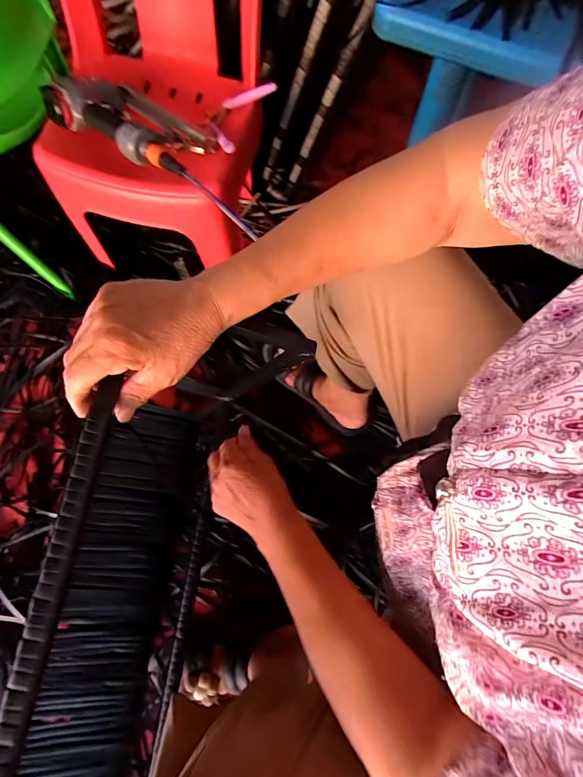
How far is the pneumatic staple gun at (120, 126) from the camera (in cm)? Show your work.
Edge pixels: (52, 80), (203, 155)
Real size ≈ 27.1 cm
Apparent size = sqrt((203 - 52)^2 + (155 - 80)^2) = 169 px
Focal length ≈ 390 px
Distance = focal length * real size / apparent size = 390 * 27.1 / 169 = 62.5 cm
